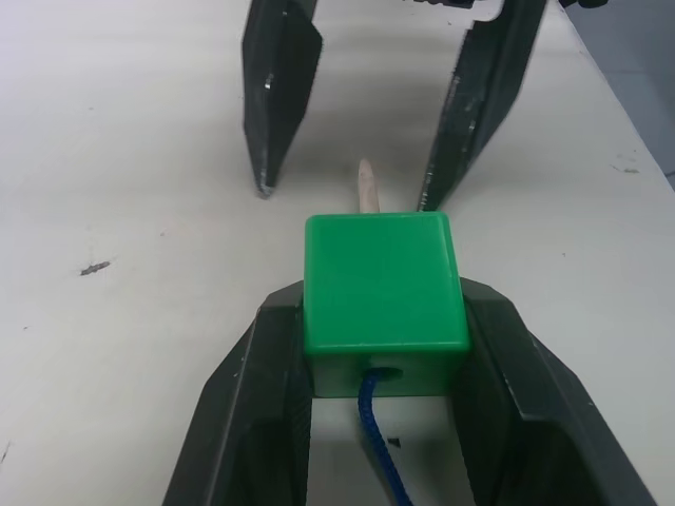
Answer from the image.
What depth would a depth sensor at the camera report for the green block? Measure in millimeters. Answer in a sentence.
Answer: The camera is 74 mm from the green block.
Can I get the width of the green block? Measure in millimeters. Tell me briefly.
Answer: Something like 29 mm.
